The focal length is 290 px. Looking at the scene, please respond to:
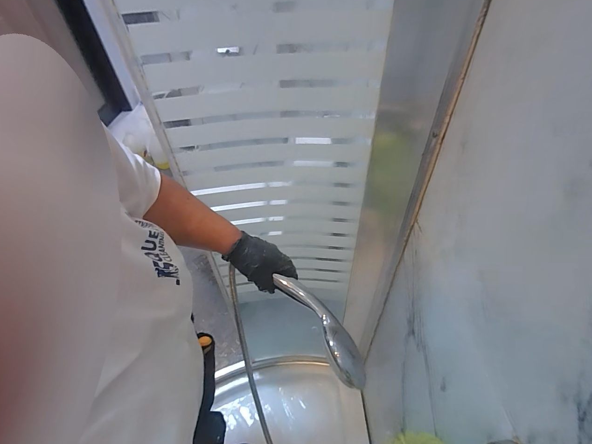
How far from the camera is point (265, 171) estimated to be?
45.9cm

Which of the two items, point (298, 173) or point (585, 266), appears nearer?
point (585, 266)

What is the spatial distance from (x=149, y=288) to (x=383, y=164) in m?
0.683

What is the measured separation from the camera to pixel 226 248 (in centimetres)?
43.1

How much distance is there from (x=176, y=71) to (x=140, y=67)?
0.039m

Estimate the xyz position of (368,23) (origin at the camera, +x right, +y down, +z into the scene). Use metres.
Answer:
(0.080, -0.219, 0.317)

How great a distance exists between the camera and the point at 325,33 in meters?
0.327

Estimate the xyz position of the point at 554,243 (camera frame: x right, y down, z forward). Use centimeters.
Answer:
(19.1, 1.6, 21.4)

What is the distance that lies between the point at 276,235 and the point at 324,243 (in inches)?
3.82

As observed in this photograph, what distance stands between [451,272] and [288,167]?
273mm

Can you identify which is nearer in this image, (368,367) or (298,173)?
(298,173)

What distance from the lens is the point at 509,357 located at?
27.1 centimetres

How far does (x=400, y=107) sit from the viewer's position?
732 mm

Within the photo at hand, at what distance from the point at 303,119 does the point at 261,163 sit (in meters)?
0.097

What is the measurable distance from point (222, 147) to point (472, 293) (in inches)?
14.80

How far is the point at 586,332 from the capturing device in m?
0.198

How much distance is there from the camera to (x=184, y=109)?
1.239 feet

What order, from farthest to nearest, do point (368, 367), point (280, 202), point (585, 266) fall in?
point (368, 367), point (280, 202), point (585, 266)

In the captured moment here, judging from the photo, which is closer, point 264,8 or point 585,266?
point 585,266

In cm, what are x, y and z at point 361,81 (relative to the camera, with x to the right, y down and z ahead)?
(8.0, -17.3, 35.5)

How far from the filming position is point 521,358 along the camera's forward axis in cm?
25.5

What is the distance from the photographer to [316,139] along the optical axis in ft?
1.364

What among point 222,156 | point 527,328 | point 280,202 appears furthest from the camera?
point 280,202
